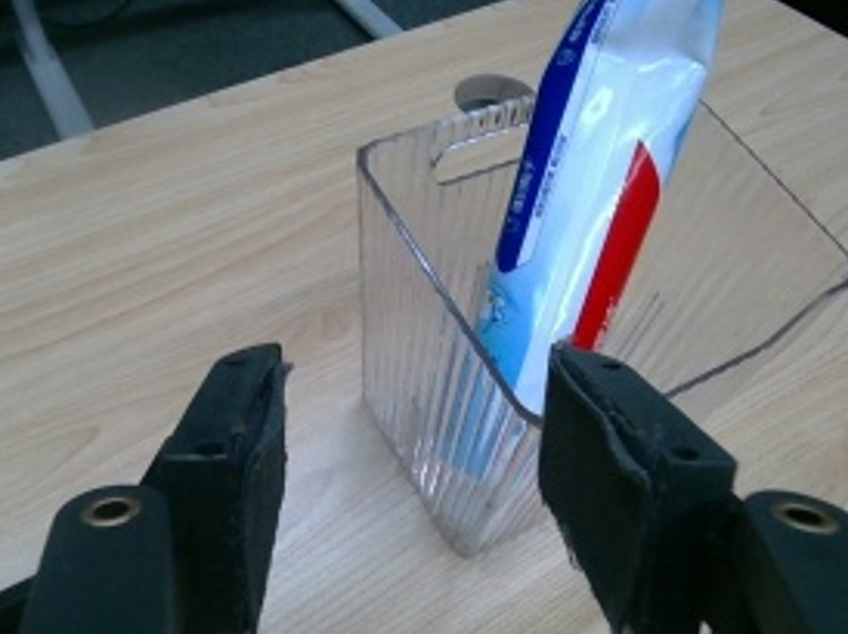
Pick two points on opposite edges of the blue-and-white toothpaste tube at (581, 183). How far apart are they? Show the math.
Actual size ≈ 4.1 cm
Edges: (520, 159), (652, 212)
Apparent size = √((652 - 520)² + (212 - 159)²) = 142 px
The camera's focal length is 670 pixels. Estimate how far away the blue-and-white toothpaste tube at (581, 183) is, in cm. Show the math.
Distance from the camera = focal length × actual size / apparent size = 670 × 4.1 / 142 = 19.3 cm
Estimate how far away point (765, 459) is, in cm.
26.1
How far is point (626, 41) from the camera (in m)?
0.179
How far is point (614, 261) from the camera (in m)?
0.195
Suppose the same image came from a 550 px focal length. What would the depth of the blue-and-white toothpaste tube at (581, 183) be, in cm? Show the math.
Distance from the camera = focal length × actual size / apparent size = 550 × 4.1 / 142 = 15.9 cm
